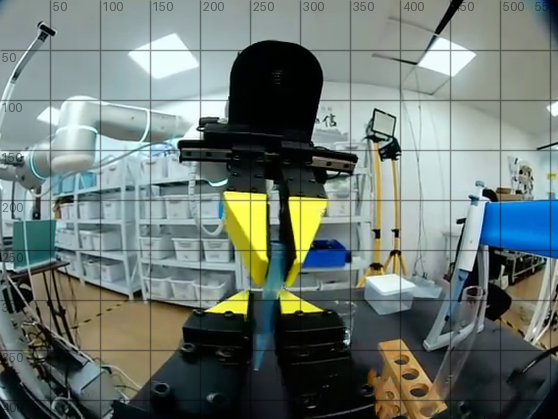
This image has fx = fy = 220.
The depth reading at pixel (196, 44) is 5.1 ft.
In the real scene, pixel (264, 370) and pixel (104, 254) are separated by 8.9 ft, point to point.
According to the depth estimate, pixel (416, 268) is 7.2 ft from the camera.
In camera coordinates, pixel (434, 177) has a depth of 7.3 ft.
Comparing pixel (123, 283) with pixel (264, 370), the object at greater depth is pixel (123, 283).
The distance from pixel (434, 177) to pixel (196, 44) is 10.2 ft.
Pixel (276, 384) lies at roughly 0.8 ft from the camera.
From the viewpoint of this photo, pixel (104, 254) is 6.5 ft away.
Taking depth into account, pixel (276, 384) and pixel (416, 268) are 8.6 ft apart.
